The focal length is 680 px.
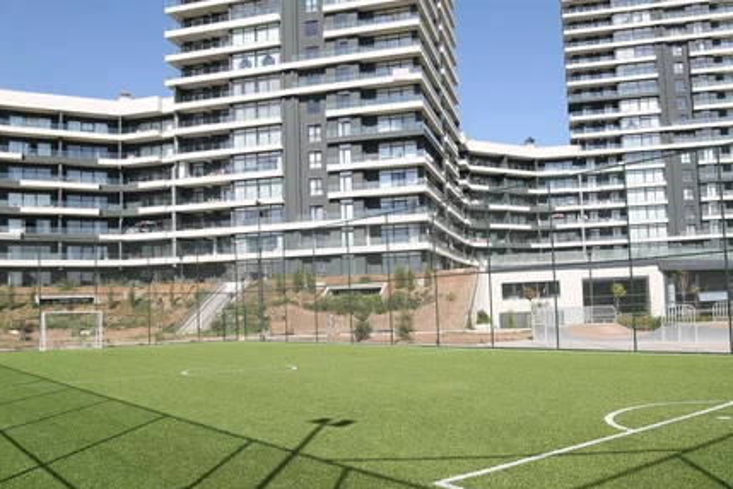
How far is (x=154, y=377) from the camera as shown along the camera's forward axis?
15.4 metres

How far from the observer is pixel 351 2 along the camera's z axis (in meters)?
66.4

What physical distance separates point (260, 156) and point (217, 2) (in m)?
17.1

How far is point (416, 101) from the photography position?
63114mm

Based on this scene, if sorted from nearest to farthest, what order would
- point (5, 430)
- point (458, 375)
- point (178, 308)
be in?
point (5, 430) → point (458, 375) → point (178, 308)

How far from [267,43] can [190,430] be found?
65.3 metres

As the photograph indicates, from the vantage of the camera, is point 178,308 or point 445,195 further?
point 445,195

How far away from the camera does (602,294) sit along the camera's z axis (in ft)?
139

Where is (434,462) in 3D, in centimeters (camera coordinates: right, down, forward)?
(61, 196, 604)

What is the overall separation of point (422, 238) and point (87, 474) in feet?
173

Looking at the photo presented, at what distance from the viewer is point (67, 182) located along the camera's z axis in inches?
2814

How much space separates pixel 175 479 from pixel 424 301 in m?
27.4

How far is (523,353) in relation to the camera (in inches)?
807

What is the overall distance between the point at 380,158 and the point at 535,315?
111 feet

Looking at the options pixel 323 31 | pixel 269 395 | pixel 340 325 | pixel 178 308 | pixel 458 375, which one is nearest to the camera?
pixel 269 395

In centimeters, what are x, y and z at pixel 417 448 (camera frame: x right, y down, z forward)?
(51, 202, 665)

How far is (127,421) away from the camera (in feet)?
29.2

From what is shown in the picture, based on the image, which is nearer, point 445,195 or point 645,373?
point 645,373

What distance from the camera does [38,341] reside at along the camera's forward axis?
34308 millimetres

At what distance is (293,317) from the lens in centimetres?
3409

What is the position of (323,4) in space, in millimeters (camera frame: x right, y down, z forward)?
(-4217, -23749, 67676)

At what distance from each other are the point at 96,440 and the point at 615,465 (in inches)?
217
